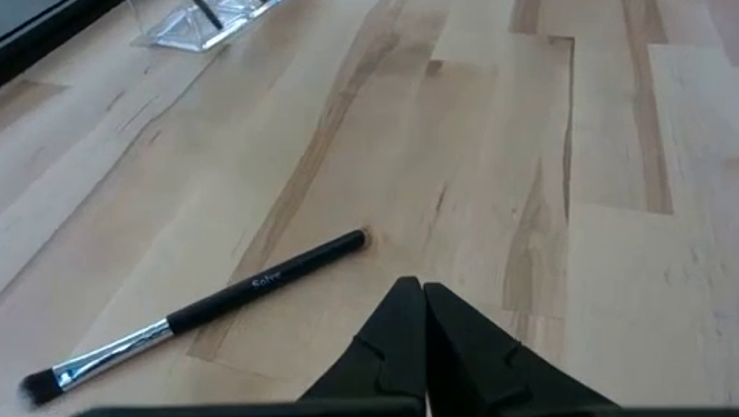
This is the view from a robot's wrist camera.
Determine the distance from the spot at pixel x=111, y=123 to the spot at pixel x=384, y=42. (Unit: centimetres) 17.7 cm
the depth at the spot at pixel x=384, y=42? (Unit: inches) 13.2 in
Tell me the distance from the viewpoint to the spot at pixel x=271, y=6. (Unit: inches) 15.3 in
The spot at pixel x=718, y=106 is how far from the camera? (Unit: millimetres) 261 mm
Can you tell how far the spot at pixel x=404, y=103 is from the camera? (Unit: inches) 11.2 in
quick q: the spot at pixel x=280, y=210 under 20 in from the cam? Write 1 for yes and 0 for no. 1
